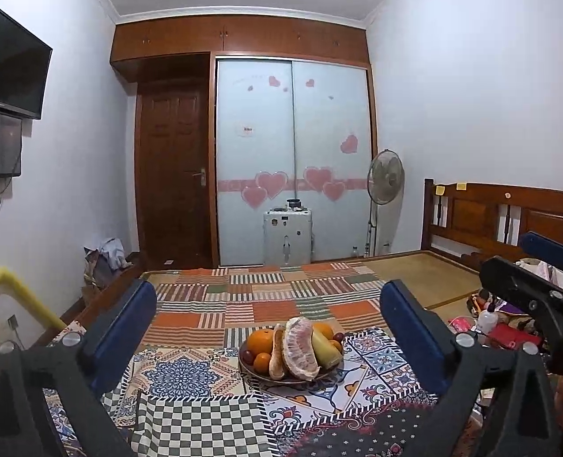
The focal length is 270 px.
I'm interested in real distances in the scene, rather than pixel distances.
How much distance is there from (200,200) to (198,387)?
2.579 metres

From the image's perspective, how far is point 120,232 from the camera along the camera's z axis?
2437 mm

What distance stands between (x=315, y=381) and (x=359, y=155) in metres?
2.311

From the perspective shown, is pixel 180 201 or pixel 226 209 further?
pixel 180 201

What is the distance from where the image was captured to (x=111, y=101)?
2.014 metres

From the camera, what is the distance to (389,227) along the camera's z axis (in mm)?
2297

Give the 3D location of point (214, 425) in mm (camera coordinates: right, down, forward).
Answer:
(-90, 287, 307)

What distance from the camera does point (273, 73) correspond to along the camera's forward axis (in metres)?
2.153

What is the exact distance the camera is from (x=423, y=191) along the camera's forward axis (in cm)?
182.0

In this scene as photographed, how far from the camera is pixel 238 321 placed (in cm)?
96.9

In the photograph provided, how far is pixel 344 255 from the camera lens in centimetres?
253.0

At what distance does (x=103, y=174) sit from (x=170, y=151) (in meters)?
0.844

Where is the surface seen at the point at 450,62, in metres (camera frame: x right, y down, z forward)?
(1.124, -1.039, 1.265)

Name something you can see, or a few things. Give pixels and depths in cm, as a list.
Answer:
- bowl [263, 376]: 40.8 cm

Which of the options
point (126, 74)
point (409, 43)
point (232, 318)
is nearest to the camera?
point (232, 318)

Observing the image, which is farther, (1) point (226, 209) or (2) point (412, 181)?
(1) point (226, 209)

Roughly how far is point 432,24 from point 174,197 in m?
2.904

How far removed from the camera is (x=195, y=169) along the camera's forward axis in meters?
2.742
